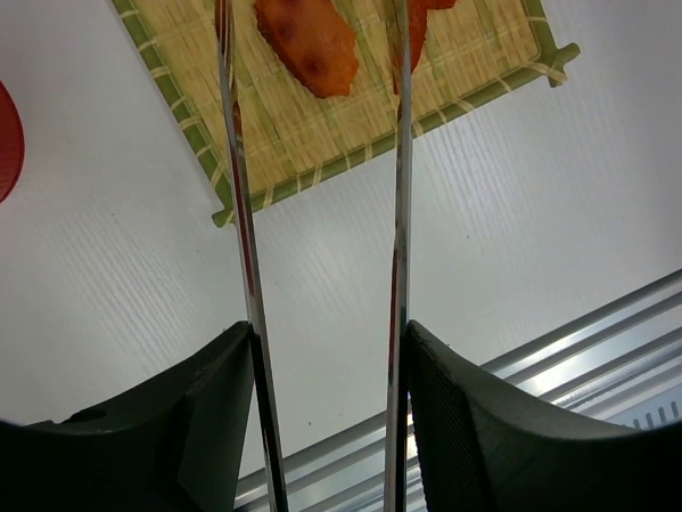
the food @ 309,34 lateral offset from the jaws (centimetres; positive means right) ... -1.0
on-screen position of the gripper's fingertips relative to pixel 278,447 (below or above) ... above
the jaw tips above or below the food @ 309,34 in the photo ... below
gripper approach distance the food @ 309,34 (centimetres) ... 16.0
